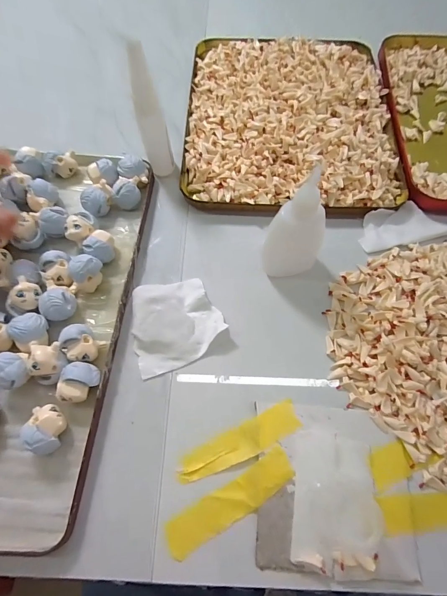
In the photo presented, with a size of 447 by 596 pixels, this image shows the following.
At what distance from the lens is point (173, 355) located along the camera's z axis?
0.231 meters

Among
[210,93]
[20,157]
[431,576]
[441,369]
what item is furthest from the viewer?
[210,93]

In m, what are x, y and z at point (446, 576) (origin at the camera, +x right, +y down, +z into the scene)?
(0.127, 0.158, 0.183)

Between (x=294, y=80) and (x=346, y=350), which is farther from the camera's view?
(x=294, y=80)

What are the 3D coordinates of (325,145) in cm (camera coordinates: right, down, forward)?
(9.3, -13.8, 29.3)

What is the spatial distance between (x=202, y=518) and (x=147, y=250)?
0.198 meters

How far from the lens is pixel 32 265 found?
248 mm

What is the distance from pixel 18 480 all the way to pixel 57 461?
0.024 m

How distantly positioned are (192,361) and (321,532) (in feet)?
0.421

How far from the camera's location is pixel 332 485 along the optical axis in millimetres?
195

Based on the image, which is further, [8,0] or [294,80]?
[8,0]

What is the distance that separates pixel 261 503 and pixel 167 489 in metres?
0.059

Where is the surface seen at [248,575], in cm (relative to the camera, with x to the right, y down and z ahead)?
(1.4, 15.8, 18.4)

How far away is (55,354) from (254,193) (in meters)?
0.200

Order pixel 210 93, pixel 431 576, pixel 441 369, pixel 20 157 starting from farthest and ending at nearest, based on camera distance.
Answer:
pixel 210 93, pixel 20 157, pixel 441 369, pixel 431 576

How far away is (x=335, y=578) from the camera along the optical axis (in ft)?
0.596

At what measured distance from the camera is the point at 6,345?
0.743ft

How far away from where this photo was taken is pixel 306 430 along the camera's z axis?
211 mm

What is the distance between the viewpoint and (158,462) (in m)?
0.207

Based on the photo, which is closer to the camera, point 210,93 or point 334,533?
point 334,533

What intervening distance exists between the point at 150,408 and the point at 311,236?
0.534 ft

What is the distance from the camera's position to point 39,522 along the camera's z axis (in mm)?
190

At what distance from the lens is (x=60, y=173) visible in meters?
0.291
